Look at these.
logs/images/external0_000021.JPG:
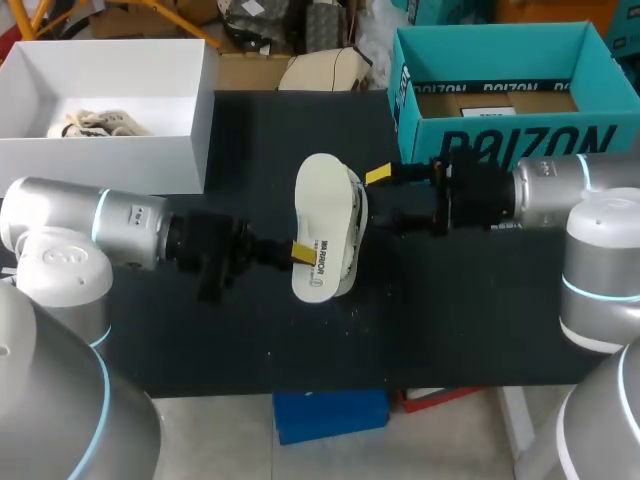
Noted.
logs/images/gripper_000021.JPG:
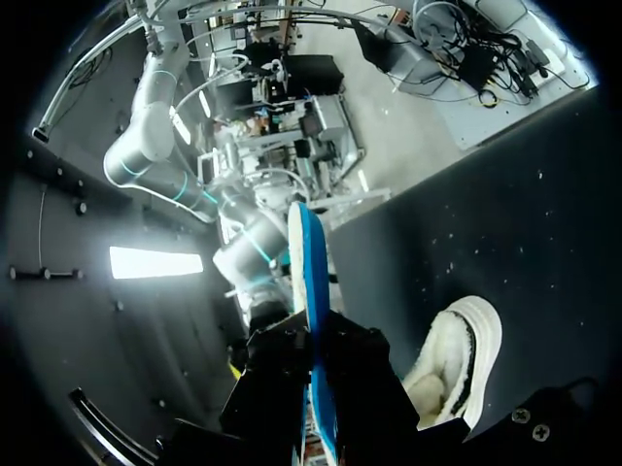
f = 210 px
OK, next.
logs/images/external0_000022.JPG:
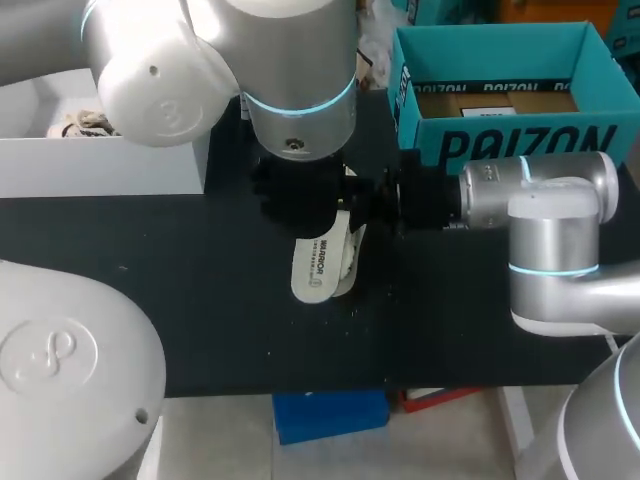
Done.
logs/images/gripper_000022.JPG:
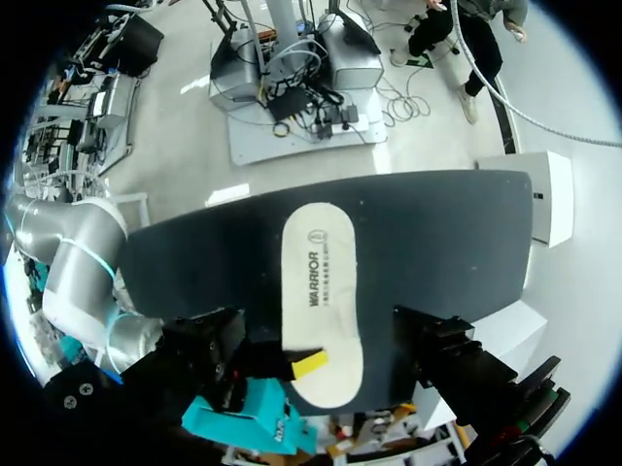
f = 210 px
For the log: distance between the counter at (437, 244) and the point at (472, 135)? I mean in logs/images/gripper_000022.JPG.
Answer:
About 120 cm
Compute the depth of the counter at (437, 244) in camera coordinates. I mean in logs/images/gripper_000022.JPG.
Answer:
About 35 cm
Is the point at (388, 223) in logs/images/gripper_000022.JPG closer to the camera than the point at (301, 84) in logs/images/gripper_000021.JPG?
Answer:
Yes
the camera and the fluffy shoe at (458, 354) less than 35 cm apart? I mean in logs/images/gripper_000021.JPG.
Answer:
Yes
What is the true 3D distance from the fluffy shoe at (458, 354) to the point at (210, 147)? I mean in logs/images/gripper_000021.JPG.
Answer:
About 631 cm
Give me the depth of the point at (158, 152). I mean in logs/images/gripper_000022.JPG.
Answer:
About 99 cm
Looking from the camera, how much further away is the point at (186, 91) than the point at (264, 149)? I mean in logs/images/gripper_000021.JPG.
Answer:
About 151 cm
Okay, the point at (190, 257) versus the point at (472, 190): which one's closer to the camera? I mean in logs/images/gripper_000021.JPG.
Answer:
The point at (472, 190)
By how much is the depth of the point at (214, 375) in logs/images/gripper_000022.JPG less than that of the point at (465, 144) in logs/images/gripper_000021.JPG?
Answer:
60 cm
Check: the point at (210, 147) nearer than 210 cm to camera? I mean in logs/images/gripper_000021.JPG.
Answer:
No
